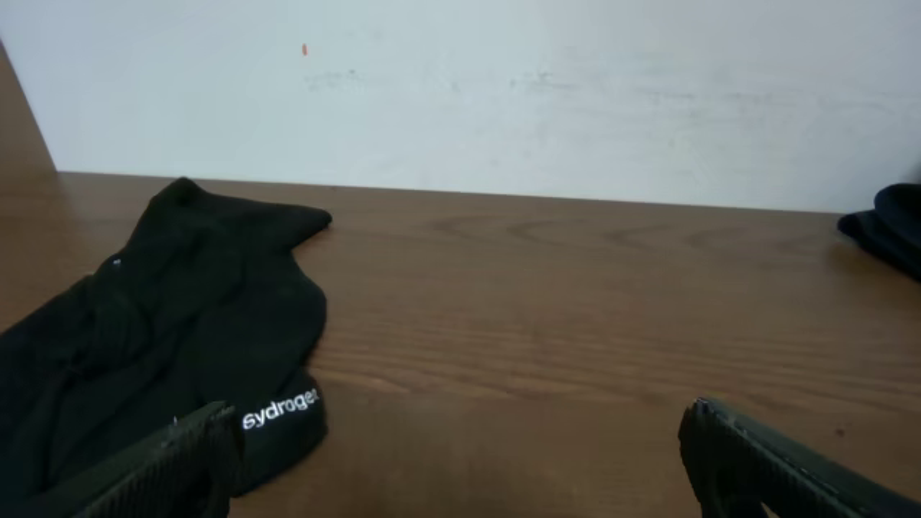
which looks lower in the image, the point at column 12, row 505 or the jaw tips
The point at column 12, row 505
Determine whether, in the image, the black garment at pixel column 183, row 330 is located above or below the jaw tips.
Above
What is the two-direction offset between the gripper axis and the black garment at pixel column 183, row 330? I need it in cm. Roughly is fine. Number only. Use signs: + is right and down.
[-20, 12]
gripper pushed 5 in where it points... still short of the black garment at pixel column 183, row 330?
Yes
